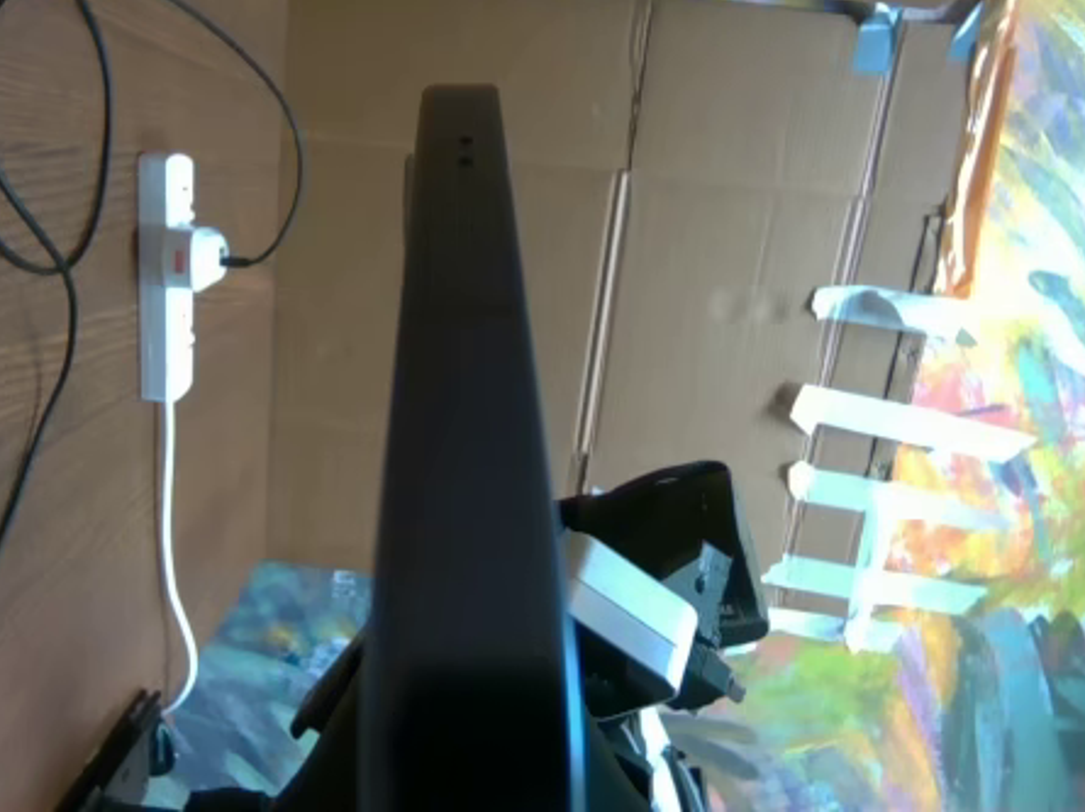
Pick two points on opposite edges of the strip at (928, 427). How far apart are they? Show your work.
Real span ≈ 34.3 cm
Endpoints: (794, 407), (1033, 443)
Apparent span = sqrt((1033 - 794)^2 + (443 - 407)^2) = 242 px
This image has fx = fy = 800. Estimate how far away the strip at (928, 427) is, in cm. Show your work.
Depth = focal length * real span / apparent span = 800 * 34.3 / 242 = 113.4 cm
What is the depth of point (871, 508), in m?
1.105
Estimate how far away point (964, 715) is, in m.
1.197
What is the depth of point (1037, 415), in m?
1.073
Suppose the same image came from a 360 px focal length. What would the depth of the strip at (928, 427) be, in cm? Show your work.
Depth = focal length * real span / apparent span = 360 * 34.3 / 242 = 51.0 cm
